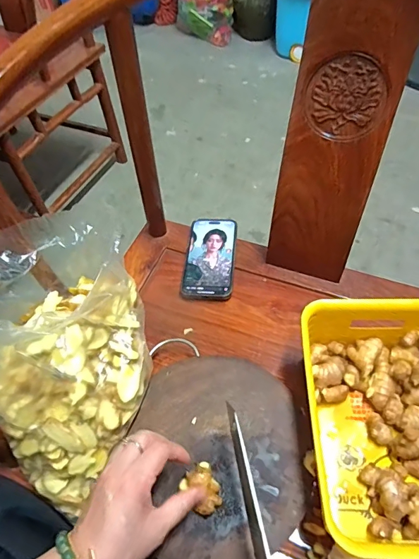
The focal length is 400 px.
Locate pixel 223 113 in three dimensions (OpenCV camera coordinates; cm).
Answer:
(5.6, -64.3, 155.7)

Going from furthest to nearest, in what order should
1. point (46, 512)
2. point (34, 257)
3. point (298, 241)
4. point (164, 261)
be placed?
point (164, 261)
point (298, 241)
point (34, 257)
point (46, 512)

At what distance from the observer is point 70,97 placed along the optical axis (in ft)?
3.643

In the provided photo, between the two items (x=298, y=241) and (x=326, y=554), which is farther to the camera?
(x=298, y=241)

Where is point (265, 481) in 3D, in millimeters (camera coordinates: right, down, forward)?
(60, 216, 432)

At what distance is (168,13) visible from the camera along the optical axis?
78.23 inches

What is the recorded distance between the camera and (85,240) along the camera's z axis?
19.39 inches

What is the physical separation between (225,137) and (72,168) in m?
0.566

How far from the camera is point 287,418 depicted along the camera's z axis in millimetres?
471

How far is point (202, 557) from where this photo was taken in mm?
394

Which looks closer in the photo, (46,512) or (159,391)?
(46,512)

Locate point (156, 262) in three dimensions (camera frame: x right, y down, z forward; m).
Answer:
(-0.089, -0.029, 0.671)

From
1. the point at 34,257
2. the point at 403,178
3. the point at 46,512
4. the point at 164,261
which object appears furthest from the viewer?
the point at 403,178

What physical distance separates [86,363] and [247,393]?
7.59 inches

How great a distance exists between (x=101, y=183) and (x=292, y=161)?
960mm

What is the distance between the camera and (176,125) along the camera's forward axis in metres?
1.543

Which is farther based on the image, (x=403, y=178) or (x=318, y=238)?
(x=403, y=178)

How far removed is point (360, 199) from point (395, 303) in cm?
14.0

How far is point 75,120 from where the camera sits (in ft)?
4.356

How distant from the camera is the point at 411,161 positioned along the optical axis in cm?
141.4

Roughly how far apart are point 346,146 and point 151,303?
0.351 metres

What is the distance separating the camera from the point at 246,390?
1.609ft

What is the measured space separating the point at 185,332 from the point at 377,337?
260 mm
